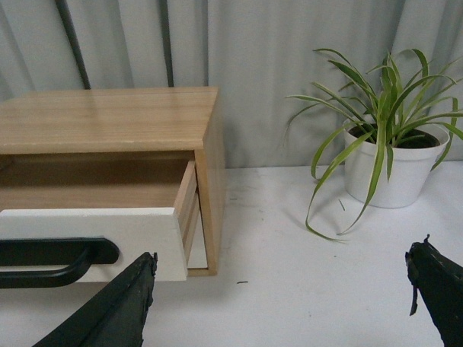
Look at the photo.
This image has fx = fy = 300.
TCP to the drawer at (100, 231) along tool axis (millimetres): 112
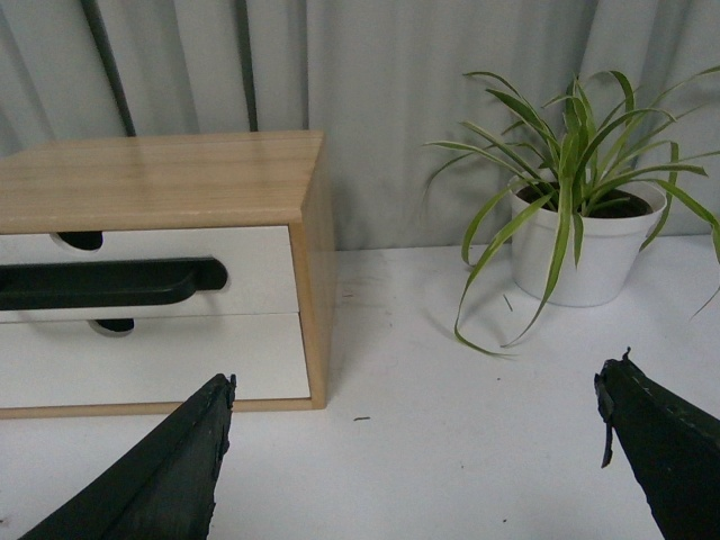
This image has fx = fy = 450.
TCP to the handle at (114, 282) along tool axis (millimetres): 203
